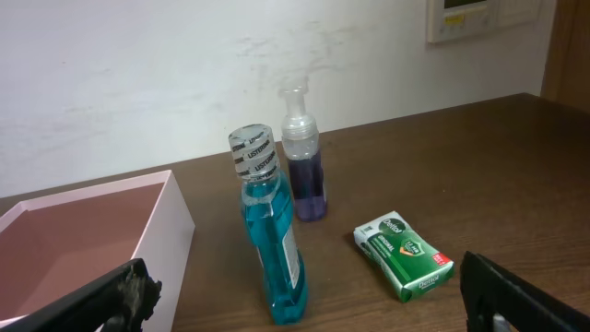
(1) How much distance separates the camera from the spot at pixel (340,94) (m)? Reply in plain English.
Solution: About 0.593 meters.
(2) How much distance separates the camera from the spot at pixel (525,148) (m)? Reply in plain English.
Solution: About 0.456 meters.
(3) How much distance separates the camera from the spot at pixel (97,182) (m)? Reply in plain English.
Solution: About 0.620 meters.
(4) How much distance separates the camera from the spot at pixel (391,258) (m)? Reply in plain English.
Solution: About 0.277 meters.
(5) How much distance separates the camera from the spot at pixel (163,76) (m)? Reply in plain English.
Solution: About 0.553 meters.
